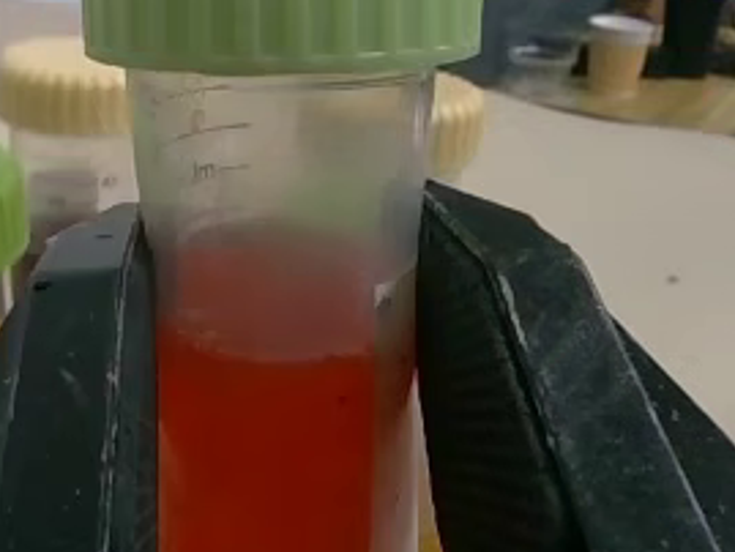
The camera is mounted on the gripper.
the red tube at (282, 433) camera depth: 0.095m.
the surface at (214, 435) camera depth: 0.095m.
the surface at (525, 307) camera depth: 0.078m.
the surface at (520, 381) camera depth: 0.072m.
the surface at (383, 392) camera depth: 0.097m.
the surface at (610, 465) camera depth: 0.066m.
